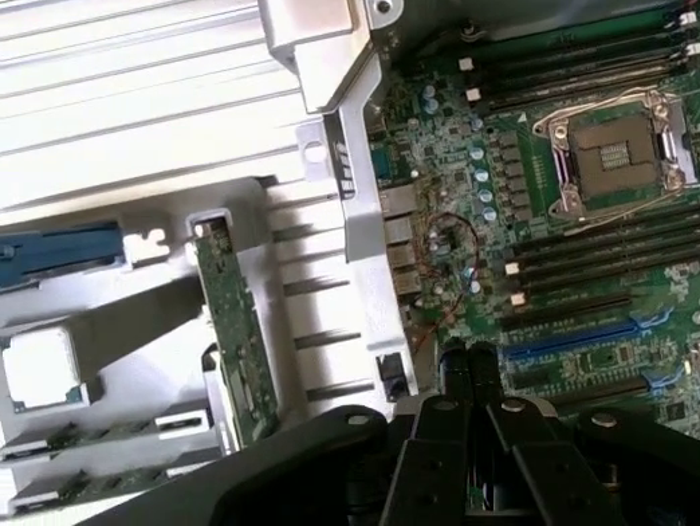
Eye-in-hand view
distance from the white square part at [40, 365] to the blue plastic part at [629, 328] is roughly 33 centimetres
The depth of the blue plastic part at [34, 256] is 26 centimetres.
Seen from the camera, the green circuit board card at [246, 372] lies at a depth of 33 centimetres.
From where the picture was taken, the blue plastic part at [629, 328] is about 36 centimetres away.
